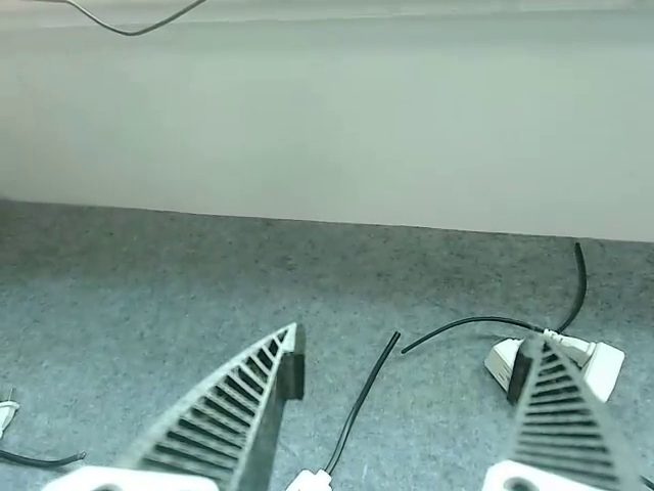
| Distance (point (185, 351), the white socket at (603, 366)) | 0.356 metres. |
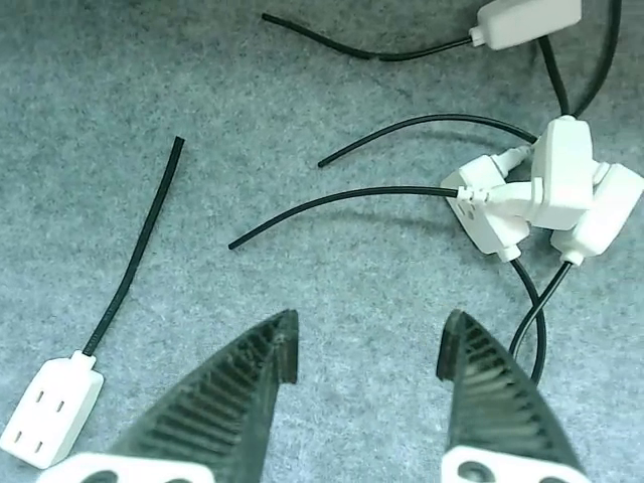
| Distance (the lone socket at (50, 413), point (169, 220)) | 0.117 metres. |
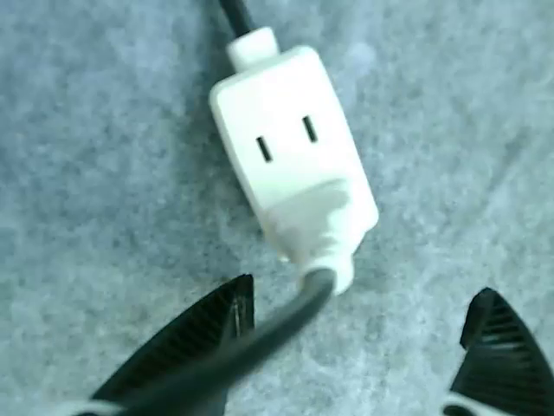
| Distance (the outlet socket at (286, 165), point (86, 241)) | 0.063 metres. |
